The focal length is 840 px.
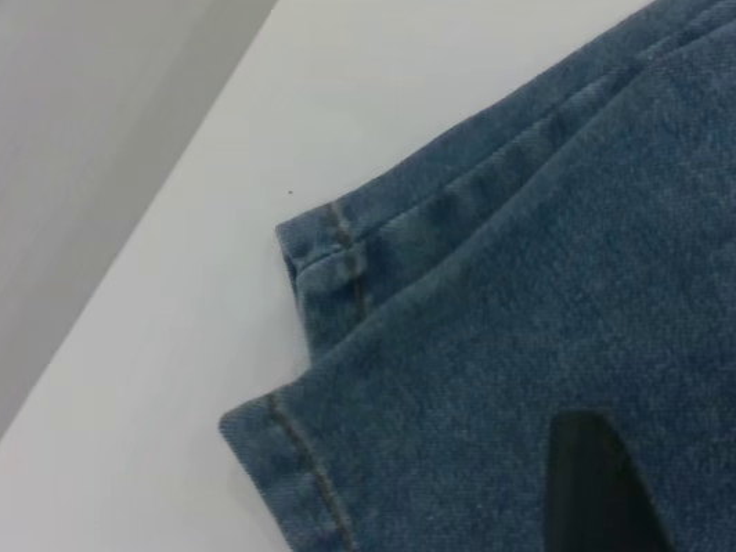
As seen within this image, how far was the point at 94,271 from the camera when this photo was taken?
273mm

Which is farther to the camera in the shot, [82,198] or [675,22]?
[82,198]

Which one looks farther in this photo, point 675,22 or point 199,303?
point 199,303

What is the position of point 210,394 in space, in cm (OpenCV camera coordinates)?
(-4.5, 3.4, 24.6)

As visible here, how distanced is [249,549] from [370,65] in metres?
0.14

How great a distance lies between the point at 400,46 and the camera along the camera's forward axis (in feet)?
0.82

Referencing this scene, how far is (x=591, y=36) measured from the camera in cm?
22.9

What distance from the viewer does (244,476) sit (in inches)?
9.31

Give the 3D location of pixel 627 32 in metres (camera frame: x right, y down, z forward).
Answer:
(0.066, -0.062, 0.216)

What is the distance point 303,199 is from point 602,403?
106 mm

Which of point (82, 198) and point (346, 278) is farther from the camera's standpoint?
point (82, 198)

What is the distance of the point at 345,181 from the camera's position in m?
0.25

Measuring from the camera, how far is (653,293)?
0.624 ft

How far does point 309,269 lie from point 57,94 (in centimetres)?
12.2

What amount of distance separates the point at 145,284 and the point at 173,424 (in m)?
0.04

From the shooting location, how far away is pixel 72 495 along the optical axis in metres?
0.26

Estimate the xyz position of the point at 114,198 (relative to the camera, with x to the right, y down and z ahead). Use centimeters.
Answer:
(-8.2, -2.5, 27.8)

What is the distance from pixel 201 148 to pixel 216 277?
4.3 cm

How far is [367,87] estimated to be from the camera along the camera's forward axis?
0.822ft

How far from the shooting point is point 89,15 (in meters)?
0.29

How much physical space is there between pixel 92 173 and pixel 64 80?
3.6 cm
